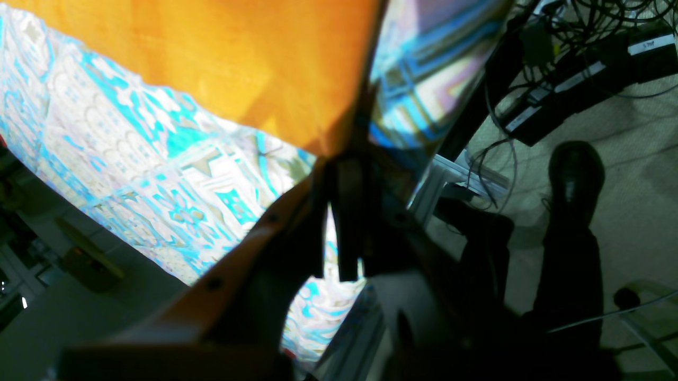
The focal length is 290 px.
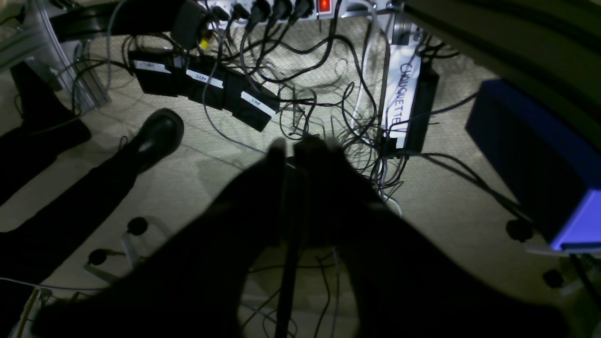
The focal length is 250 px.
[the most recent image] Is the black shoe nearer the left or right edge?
left

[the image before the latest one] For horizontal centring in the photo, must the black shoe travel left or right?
left

